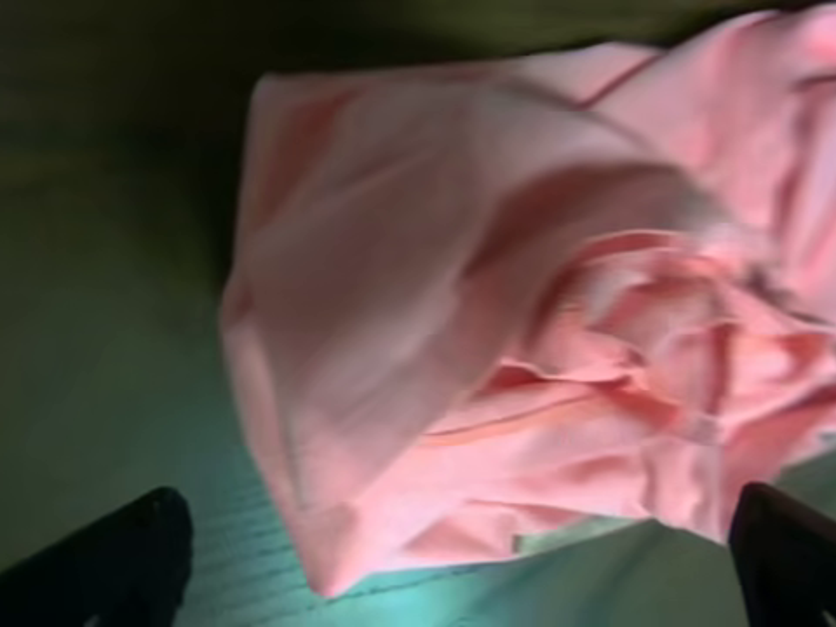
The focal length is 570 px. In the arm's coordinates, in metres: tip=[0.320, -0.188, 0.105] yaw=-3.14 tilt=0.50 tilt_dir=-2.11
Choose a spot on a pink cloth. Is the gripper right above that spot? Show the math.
Pink cloth: pixel (617, 269)
Spot straight below the gripper: (392, 439)
Offset right in the picture ≈ 0.066 m
Offset up in the picture ≈ 0.046 m
Picture right, in the arm's axes = (cos(yaw), sin(yaw)) = (cos(-3.14), sin(-3.14)) = (-1.000, -0.002)
Picture up, in the arm's axes = (-sin(yaw), cos(yaw)) = (0.002, -1.000)
Move = offset right · picture right + offset up · picture up = 0.066 · (-1.000, -0.002) + 0.046 · (0.002, -1.000) = (-0.066, -0.046) m
New position = tip + move = (0.320, -0.188) + (-0.066, -0.046) = (0.254, -0.234) m
Distance to move = √((-0.066)² + (-0.046)²) = 0.080 m
Lined up (within 0.02 m)? 0.080 ≥ 0.02, so no
